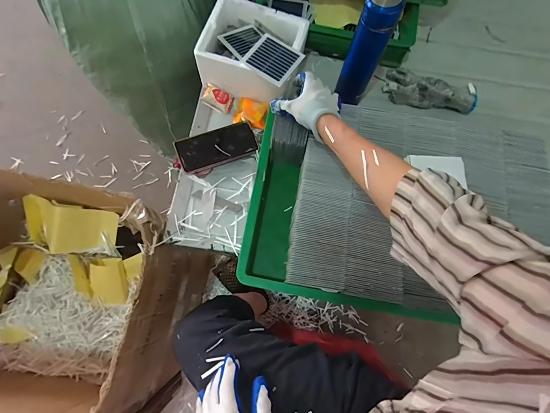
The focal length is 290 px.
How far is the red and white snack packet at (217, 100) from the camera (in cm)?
63.1
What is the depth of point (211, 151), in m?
0.590
